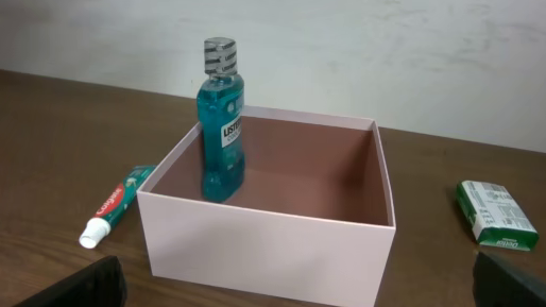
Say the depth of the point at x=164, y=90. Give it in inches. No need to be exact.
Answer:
28in.
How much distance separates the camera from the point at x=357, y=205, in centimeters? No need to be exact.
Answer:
Maybe 40cm.
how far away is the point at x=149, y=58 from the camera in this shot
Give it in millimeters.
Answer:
Approximately 678mm.
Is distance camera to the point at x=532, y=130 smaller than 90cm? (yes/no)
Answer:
yes
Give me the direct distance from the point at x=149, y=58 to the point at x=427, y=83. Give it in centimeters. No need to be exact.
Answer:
Approximately 51cm.
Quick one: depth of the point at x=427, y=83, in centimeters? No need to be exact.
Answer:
Roughly 55cm.
